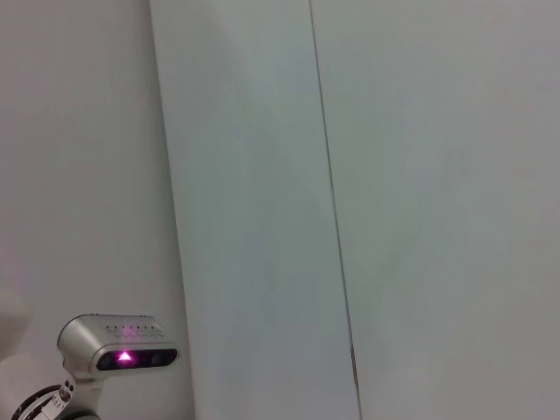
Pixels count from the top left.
Which is closer to the camera if you compare pixel (393, 81) and pixel (165, 394)? Reply in plain English. -> The closer one is pixel (393, 81).
Which is closer to the camera if you compare pixel (254, 210) and pixel (460, 322)? Reply in plain English. -> The closer one is pixel (460, 322).
Which is closer to the camera if you compare pixel (334, 392) and pixel (10, 193)? Reply in plain English. -> The closer one is pixel (334, 392).
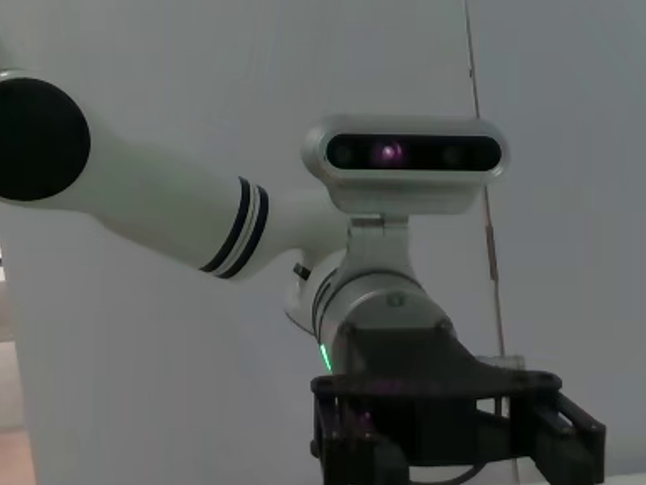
Which is closer to the camera if you compare pixel (20, 291) and pixel (34, 108)? Reply in plain English. -> The closer one is pixel (34, 108).
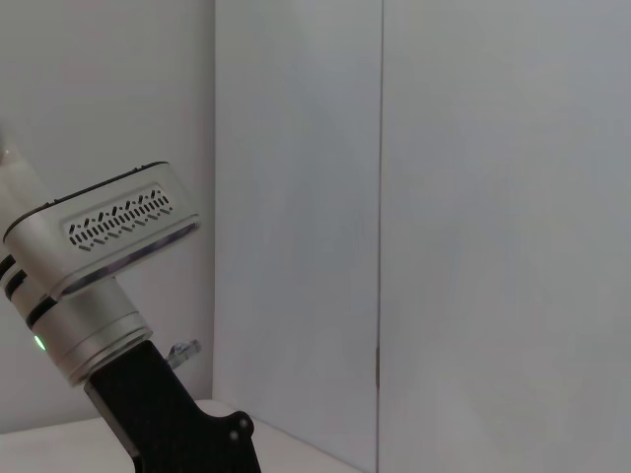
Which is closer to the camera if you compare pixel (96, 374) and pixel (248, 341)? Reply in plain English. -> The closer one is pixel (96, 374).
